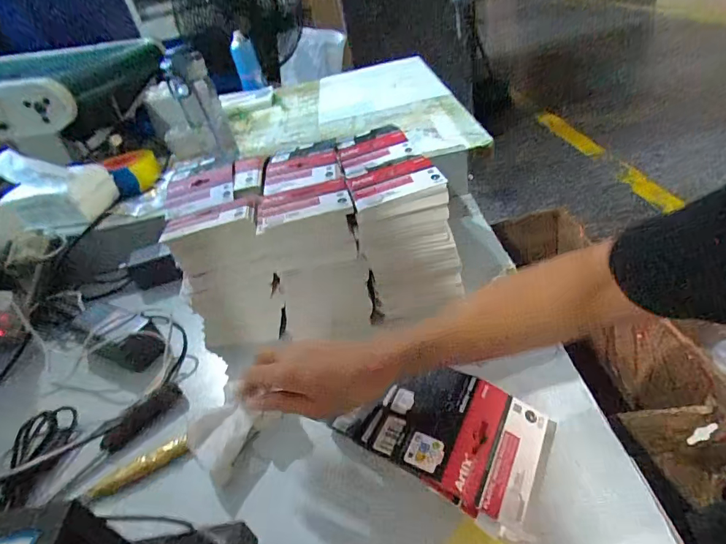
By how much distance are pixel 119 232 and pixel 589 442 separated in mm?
729

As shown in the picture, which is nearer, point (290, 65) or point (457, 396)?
point (457, 396)

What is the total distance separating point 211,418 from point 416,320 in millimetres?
258

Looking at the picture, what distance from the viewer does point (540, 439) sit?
13.98 inches

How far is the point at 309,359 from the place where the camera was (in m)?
0.333

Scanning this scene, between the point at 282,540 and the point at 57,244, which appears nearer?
the point at 282,540

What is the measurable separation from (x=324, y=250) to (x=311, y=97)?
86.5 centimetres

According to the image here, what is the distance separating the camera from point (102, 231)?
0.711 metres

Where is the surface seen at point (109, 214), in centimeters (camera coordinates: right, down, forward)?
(-44.1, -10.0, 73.6)

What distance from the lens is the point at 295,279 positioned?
1.615 ft

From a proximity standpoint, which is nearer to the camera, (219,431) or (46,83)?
(219,431)

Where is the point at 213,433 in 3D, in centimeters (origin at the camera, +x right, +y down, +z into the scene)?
(-15.0, 16.3, 42.7)

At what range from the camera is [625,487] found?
32.9 centimetres

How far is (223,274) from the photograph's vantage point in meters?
0.484

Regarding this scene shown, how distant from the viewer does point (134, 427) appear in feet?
1.506

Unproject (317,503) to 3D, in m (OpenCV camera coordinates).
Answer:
(-0.040, 0.202, 0.369)

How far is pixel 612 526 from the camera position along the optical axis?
1.020 ft

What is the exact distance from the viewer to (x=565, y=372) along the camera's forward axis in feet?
1.370

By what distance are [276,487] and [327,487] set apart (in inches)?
1.89

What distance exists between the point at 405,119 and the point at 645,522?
2.610 ft

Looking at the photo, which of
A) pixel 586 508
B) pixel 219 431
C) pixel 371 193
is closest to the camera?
pixel 586 508

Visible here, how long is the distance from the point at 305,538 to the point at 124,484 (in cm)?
19.4

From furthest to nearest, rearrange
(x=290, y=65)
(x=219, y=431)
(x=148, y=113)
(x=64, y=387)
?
1. (x=290, y=65)
2. (x=148, y=113)
3. (x=64, y=387)
4. (x=219, y=431)
